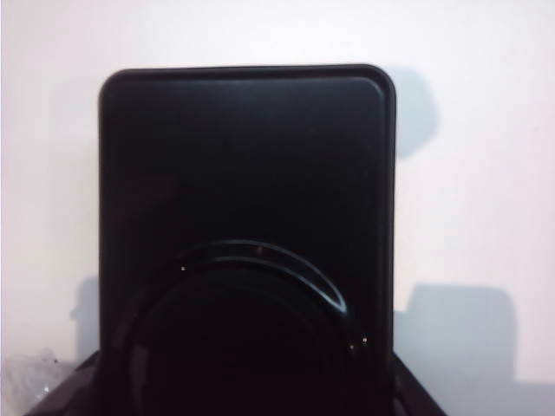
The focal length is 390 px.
[request] Guess how far the point at column 306, row 350 is from the lens.
[reply] 8.0 centimeters, roughly.
[request] Nearer to camera: the point at column 519, row 398, or the point at column 299, row 263?
[reply] That would be the point at column 299, row 263.
[request] What distance is the point at column 367, row 325 from the camera at?
[reply] Estimated at 8.4 centimeters.
[request] camera to the point at column 178, row 363 distance pls
[reply] 8.2 centimeters from the camera.
